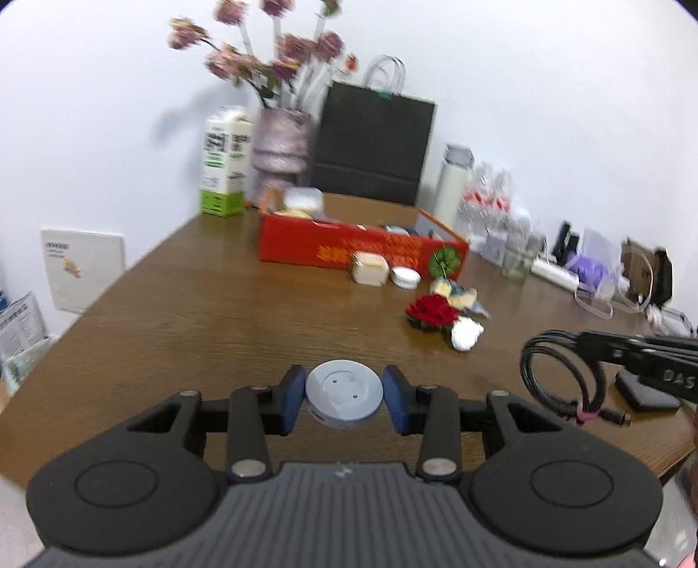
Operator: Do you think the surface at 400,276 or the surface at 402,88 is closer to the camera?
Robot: the surface at 400,276
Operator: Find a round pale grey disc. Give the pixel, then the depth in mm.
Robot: 342,389, 128 millimeters
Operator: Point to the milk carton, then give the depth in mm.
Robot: 224,161, 577 millimeters
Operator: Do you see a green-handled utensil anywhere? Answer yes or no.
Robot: no
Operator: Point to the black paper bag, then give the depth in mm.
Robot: 371,148, 681 millimeters
